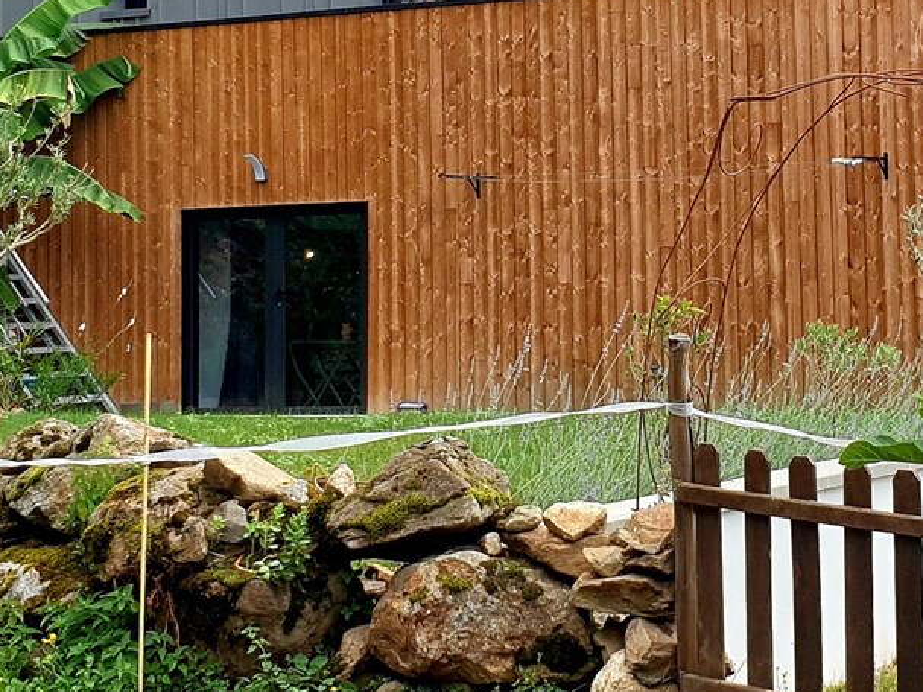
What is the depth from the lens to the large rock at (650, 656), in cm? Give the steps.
Edges: (649, 619), (649, 687)
Real size across the line of sight ~ 22.3 cm
Size in pixels = 687 - 619 = 68 px
Focal length ~ 2140 px
Distance from the camera = focal length * real size / size in pixels = 2140 * 22.3 / 68 = 701.8 cm
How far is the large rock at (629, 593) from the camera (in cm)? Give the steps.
Edges: (571, 596), (673, 595)
Real size across the line of sight ~ 34.3 cm
Size in pixels = sqrt((673 - 571)**2 + (596 - 595)**2) = 102 px
Distance from the camera = focal length * real size / size in pixels = 2140 * 34.3 / 102 = 719.6 cm
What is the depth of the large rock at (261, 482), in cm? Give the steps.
Edges: (208, 459), (303, 504)
Real size across the line of sight ~ 40.9 cm
Size in pixels = sqrt((303 - 208)**2 + (504 - 459)**2) = 105 px
Distance from the camera = focal length * real size / size in pixels = 2140 * 40.9 / 105 = 833.6 cm
